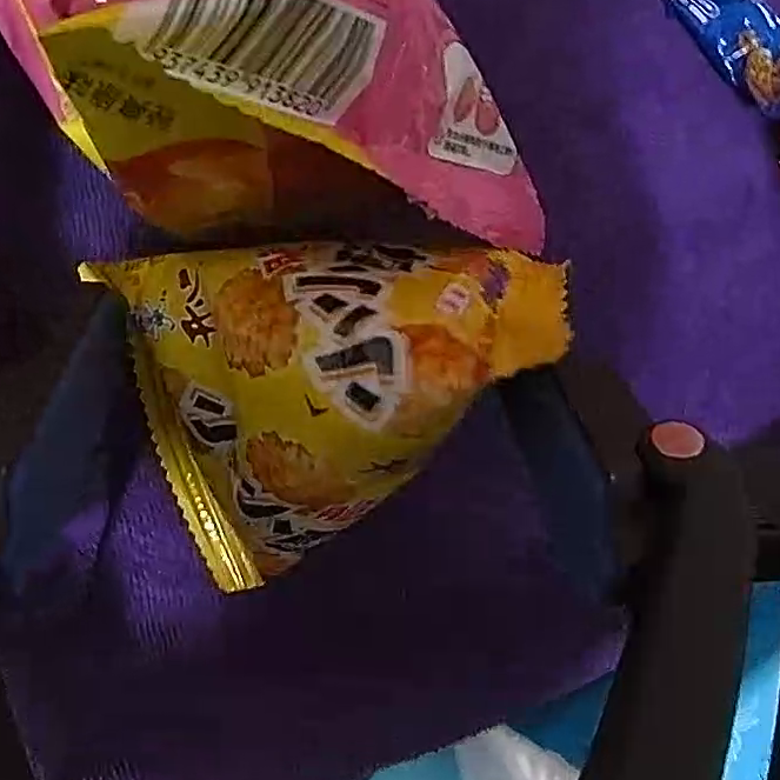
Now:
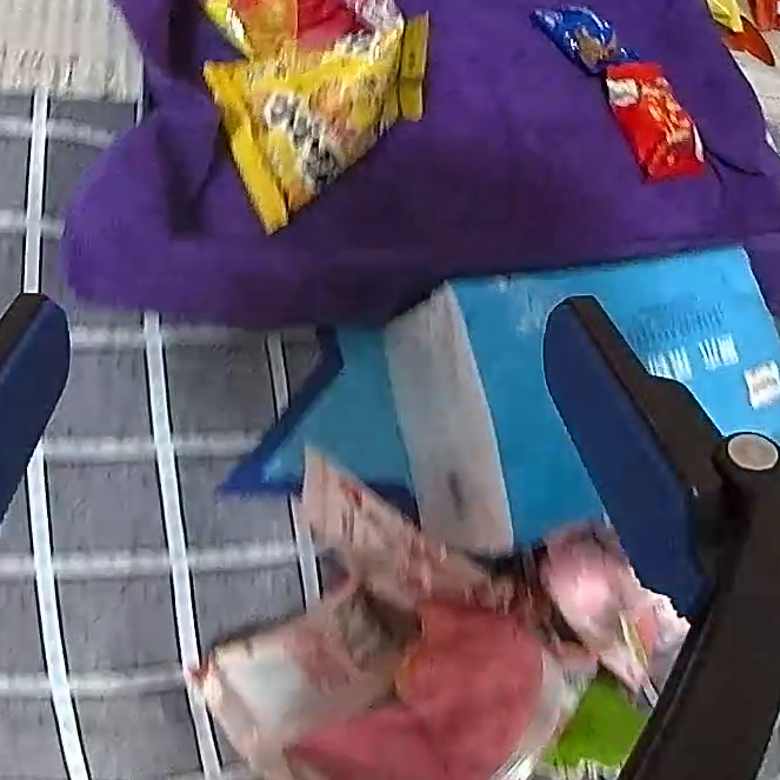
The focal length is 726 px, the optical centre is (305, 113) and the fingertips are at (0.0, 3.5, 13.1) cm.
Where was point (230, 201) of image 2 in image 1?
[159, 559]
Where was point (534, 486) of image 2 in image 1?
out of view
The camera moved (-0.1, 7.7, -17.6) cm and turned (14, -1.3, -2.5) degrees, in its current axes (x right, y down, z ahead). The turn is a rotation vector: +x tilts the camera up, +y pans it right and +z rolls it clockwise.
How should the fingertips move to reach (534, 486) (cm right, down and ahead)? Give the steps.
In image 1: out of view, so can't triangulate
Depth ≈ 18.4 cm
Right of the camera ≈ 6.7 cm
Down from the camera ≈ 10.9 cm
Offset = (right, down, depth) - fingertips = (6.7, 10.9, 18.4) - (0.0, 3.5, 13.1) = (6.7, 7.4, 5.3) cm
Is that point where the fingertips would close? no
